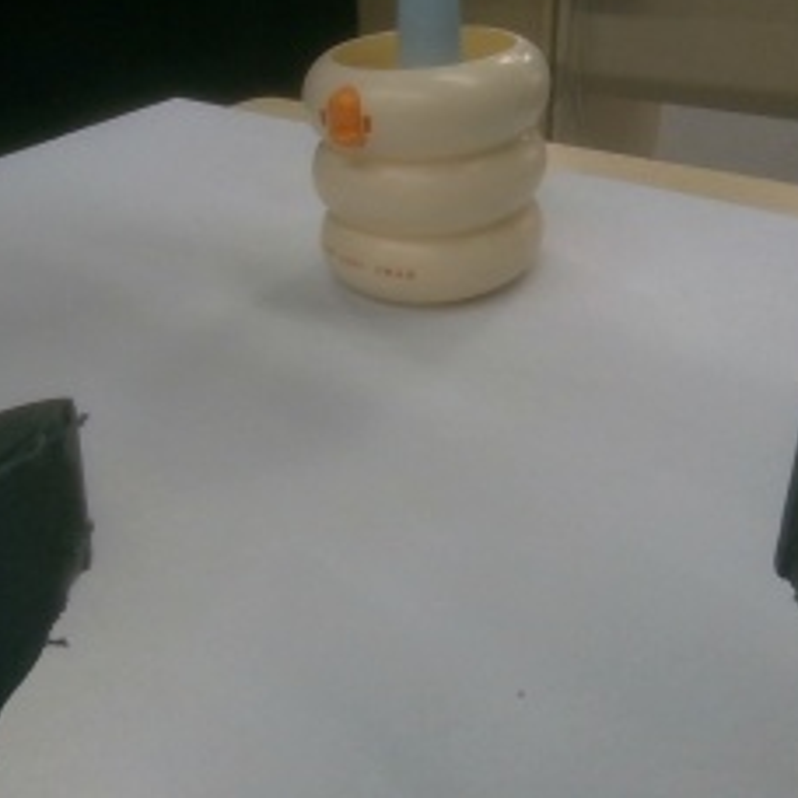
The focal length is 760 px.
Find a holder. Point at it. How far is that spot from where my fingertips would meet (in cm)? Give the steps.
Where the fingertips would meet: pixel (419, 422), depth ≈ 11.2 cm
Holder: pixel (428, 159), depth ≈ 29.5 cm
Forward = object depth - fingertip depth = 29.5 - 11.2 = 18.3 cm
Right of the fingertips ≈ 1.8 cm
Down from the fingertips ≈ -9.1 cm
Distance = √(forward² + right² + down²) = √(18.3² + 1.8² + (-9.1)²) = 20.5 cm
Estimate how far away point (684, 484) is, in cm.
23.5
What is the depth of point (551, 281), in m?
0.344
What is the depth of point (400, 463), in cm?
25.4
